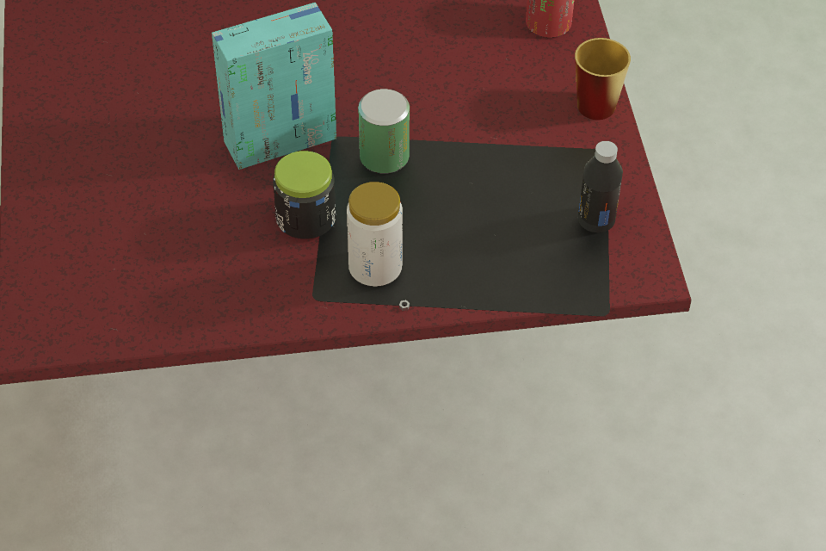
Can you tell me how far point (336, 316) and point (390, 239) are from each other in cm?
13.5

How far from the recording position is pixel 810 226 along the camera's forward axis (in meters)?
3.50

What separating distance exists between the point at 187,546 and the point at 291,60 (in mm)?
1048

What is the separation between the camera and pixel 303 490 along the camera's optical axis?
308.6cm

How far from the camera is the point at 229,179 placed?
247.4cm

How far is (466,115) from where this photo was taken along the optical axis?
256.2 cm

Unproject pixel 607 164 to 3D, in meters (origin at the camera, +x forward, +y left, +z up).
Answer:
(2.322, -0.271, 0.154)

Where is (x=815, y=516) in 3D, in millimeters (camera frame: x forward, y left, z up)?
(3061, -738, -441)

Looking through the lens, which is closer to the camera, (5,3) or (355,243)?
(355,243)

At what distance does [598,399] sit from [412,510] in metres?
0.44

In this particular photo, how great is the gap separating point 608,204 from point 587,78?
0.742 ft

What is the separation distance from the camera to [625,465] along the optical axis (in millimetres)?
3127

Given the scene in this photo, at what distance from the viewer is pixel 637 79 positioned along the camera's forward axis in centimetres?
377.8

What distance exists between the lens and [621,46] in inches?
98.91

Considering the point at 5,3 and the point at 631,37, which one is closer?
the point at 5,3

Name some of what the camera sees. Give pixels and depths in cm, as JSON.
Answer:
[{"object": "bottle", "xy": [601, 189], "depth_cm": 234.3}, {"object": "can", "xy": [384, 131], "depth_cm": 240.9}]

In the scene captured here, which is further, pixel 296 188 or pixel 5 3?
pixel 5 3

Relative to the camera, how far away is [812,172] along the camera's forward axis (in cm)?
360.1
